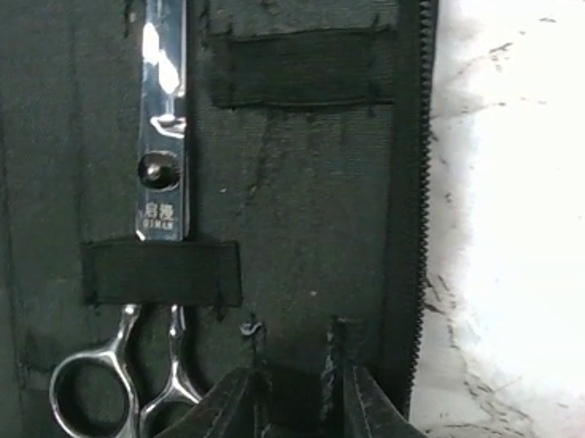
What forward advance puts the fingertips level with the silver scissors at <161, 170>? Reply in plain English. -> Counting only the direction the gripper points, the silver scissors at <161, 170> are ahead of the jaw tips by 3.7 centimeters.
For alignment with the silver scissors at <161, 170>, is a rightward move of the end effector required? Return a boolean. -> False
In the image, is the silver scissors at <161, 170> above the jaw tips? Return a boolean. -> True.
